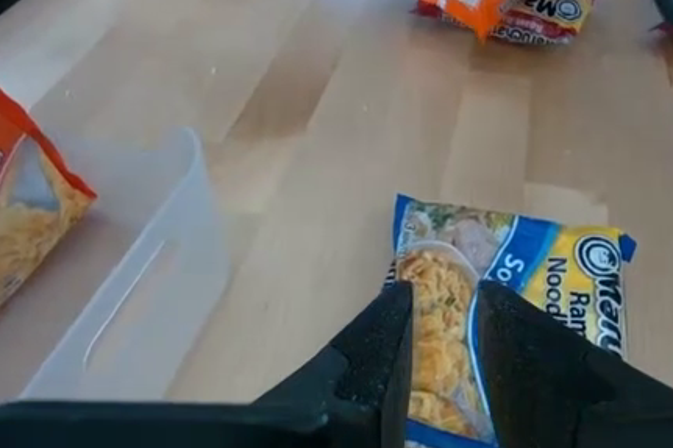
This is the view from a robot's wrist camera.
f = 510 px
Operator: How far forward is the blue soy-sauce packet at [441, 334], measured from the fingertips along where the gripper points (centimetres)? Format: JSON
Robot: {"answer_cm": 8.2}
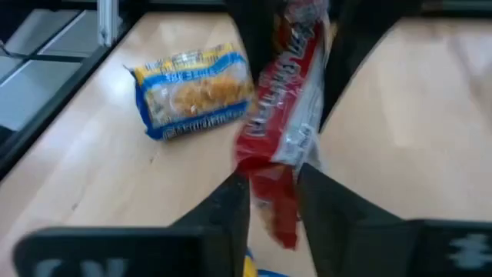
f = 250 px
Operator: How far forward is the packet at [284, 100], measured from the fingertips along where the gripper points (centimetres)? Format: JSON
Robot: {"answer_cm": 1.2}
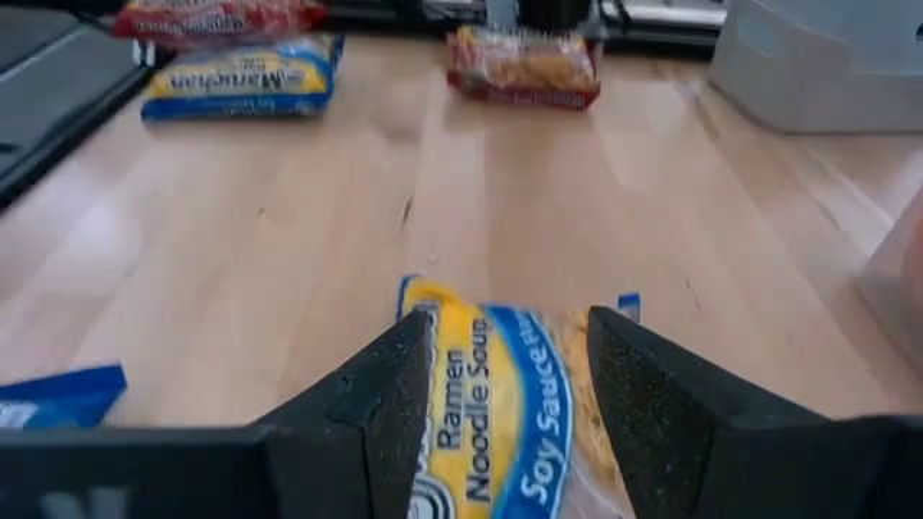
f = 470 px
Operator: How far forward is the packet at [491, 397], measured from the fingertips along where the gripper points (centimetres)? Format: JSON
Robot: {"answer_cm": 4.4}
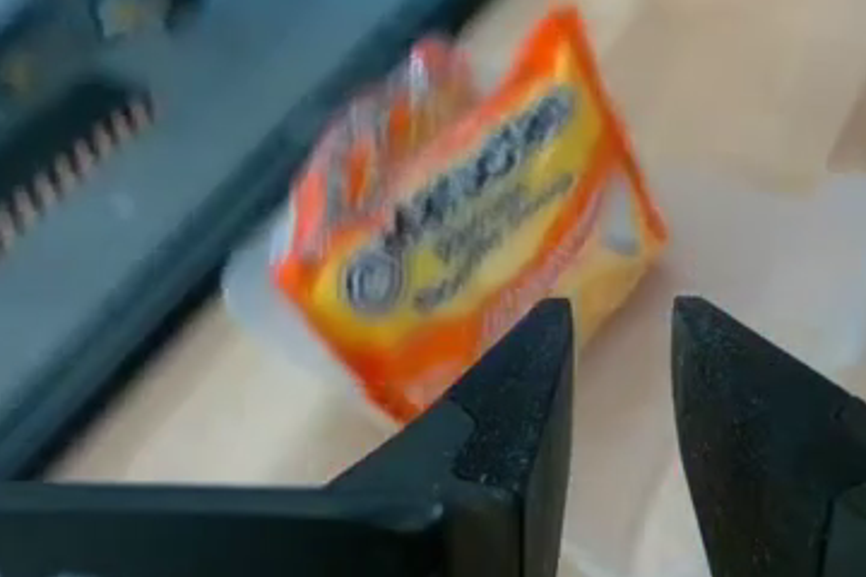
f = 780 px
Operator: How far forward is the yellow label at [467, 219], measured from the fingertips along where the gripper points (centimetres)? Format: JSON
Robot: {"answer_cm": 13.7}
